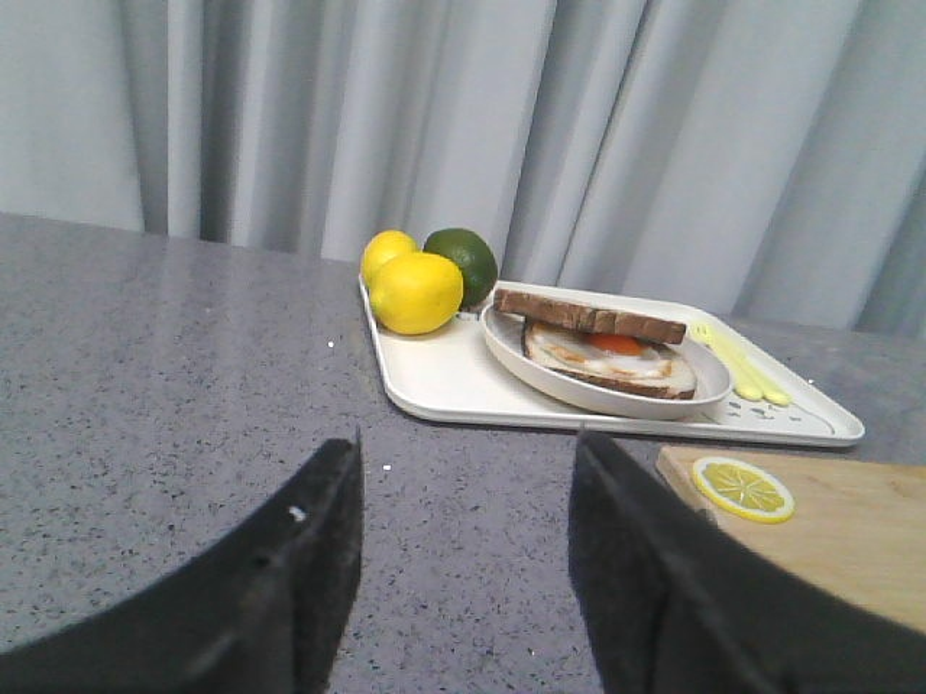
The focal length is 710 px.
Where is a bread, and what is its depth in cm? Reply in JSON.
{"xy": [585, 310], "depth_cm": 49.5}
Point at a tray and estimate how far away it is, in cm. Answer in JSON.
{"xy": [434, 383], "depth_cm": 49.4}
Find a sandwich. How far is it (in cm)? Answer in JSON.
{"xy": [609, 340], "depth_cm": 54.5}
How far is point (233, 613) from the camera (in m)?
0.066
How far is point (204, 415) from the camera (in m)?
0.402
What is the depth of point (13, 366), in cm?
41.1
